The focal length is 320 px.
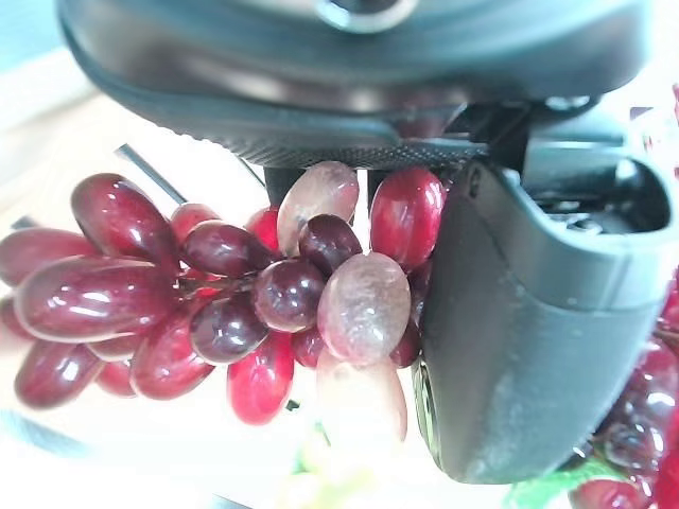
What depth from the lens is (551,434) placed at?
0.062 metres

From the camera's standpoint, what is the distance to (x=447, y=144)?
6.5cm

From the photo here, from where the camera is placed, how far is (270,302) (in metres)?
0.069

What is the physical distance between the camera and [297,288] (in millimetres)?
70

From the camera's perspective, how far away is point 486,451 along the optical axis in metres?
0.063

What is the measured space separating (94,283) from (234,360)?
0.033 meters

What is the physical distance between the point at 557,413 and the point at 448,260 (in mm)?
35

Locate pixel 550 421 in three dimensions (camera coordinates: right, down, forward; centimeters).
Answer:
(3.6, 2.9, 6.1)

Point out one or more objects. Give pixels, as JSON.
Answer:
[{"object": "red grapes", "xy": [258, 297]}]

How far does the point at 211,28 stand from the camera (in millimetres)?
39

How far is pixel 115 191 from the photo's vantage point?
0.075m

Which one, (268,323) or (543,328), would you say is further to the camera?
(268,323)

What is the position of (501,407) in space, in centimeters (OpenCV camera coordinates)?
(2.6, 2.6, 5.9)

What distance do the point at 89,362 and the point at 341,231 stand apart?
7.0cm

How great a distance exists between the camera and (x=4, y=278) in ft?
0.240

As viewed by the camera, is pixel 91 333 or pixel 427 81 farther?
pixel 91 333

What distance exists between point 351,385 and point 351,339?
0.014 meters

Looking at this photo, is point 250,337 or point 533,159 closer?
point 533,159
